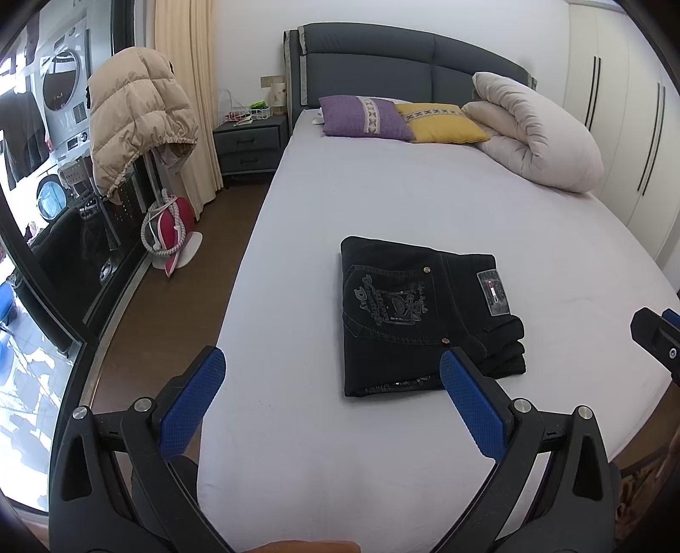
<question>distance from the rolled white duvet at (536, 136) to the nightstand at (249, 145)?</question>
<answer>Approximately 62.7 inches</answer>
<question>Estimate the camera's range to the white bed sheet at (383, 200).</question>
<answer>Approximately 24.0 inches</answer>
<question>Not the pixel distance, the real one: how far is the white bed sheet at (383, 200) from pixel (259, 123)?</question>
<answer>Approximately 51.0 inches</answer>
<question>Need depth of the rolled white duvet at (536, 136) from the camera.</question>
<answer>Approximately 29.7 inches</answer>
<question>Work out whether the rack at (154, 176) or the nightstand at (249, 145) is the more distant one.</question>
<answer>The nightstand</answer>
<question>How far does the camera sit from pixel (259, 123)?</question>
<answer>Approximately 56.6 inches</answer>
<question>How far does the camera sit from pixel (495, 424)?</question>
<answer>Approximately 2.4 inches</answer>
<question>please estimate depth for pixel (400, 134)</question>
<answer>Approximately 41.6 inches</answer>
